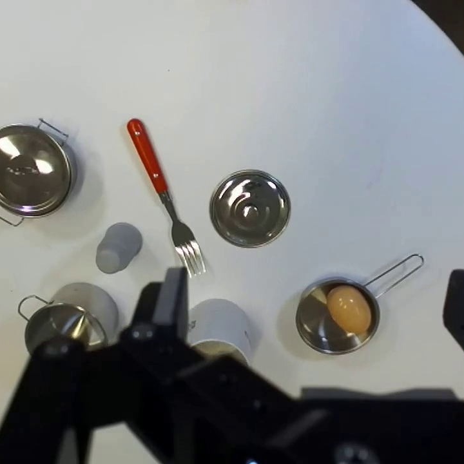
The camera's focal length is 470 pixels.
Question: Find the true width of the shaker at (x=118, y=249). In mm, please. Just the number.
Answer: 37

